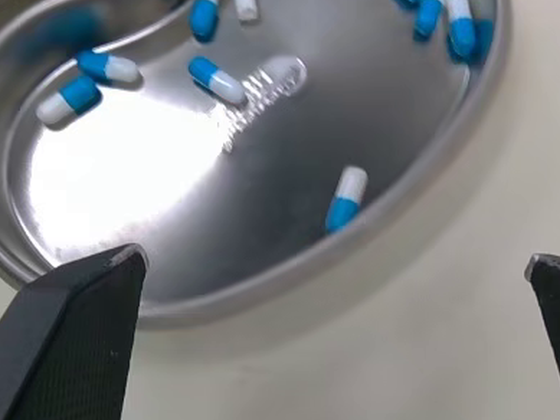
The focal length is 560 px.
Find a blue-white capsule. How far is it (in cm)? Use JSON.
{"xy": [208, 75], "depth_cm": 18.0}
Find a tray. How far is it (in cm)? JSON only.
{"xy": [220, 190], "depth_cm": 17.7}
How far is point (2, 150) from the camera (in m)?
0.174
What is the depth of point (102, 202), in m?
0.176
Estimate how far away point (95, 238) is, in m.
0.172
